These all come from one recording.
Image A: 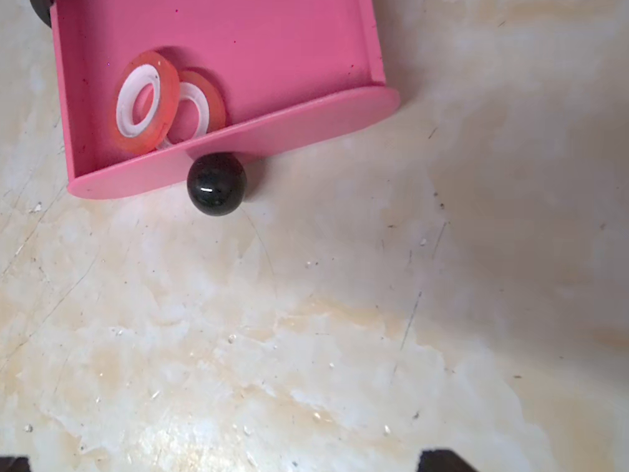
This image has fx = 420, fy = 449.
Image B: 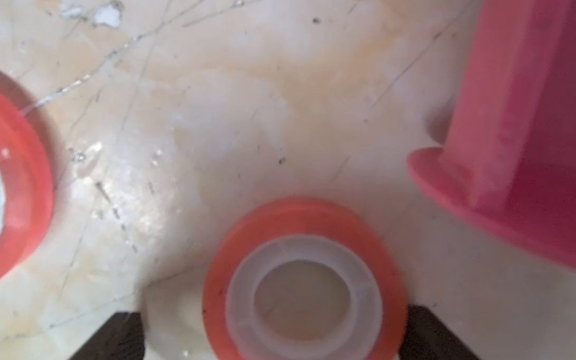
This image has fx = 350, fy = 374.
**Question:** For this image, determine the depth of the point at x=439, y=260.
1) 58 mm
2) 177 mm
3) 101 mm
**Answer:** 3

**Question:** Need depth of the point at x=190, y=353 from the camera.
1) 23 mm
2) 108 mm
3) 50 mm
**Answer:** 2

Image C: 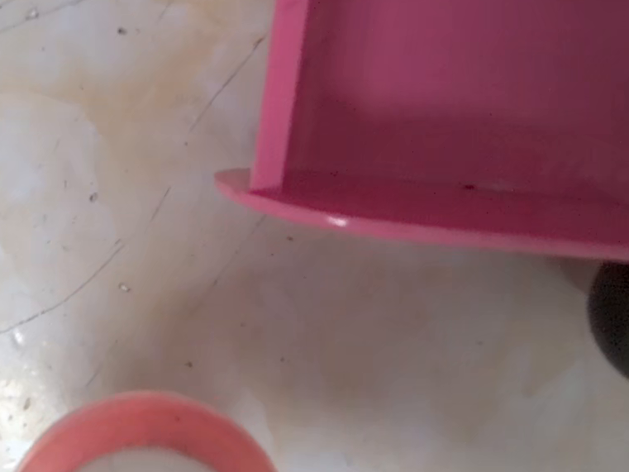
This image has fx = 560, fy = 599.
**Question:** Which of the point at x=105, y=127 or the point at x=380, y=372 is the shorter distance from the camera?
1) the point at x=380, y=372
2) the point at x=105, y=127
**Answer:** 2

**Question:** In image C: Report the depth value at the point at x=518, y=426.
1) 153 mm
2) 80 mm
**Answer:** 1

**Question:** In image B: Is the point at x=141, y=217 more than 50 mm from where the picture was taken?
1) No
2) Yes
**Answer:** 2

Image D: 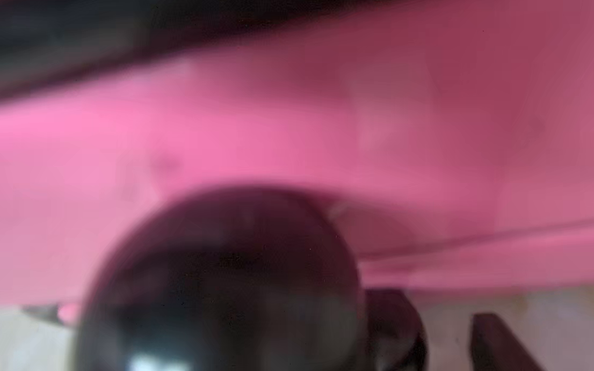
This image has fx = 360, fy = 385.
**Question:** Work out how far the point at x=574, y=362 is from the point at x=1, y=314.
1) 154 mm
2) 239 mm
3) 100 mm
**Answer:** 2

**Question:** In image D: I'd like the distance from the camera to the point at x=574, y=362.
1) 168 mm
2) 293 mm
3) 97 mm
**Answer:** 3

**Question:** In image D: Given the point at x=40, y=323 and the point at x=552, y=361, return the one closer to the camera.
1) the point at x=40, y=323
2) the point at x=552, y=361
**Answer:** 2

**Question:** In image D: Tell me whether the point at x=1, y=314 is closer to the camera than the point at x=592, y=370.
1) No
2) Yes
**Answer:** 1

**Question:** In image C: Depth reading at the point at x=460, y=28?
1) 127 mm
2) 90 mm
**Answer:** 1

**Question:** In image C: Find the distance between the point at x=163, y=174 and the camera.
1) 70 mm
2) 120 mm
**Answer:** 2

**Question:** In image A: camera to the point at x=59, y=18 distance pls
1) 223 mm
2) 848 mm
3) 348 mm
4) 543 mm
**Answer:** 1

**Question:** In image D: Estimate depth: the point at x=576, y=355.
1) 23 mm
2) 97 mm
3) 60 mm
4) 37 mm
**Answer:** 2

